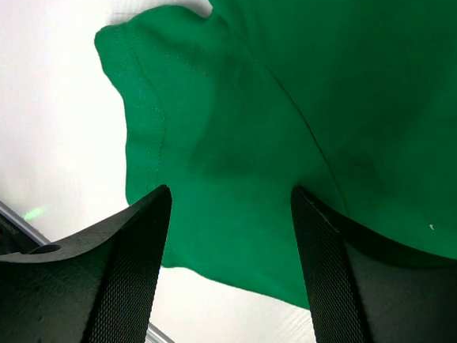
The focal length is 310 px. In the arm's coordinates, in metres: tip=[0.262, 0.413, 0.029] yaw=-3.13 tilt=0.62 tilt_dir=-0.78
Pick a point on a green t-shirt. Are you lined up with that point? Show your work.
Green t-shirt: at (333, 80)
Where the gripper would land if lowered straight down: (238, 181)
Error right in the image ≈ 0.040 m
Error up in the image ≈ 0.057 m
Image right, in the arm's axes = (cos(yaw), sin(yaw)) = (cos(-3.13), sin(-3.13)) = (-1.000, -0.012)
Image up, in the arm's axes = (-sin(yaw), cos(yaw)) = (0.012, -1.000)
Move = error right × image right + error up × image up = 0.040 × (-1.000, -0.012) + 0.057 × (0.012, -1.000) = (-0.039, -0.057) m
Target = tip + move = (0.262, 0.413) + (-0.039, -0.057) = (0.223, 0.356) m
Distance to move = √((-0.039)² + (-0.057)²) = 0.069 m
Lined up (within 0.02 m)? 0.069 ≥ 0.02, so no
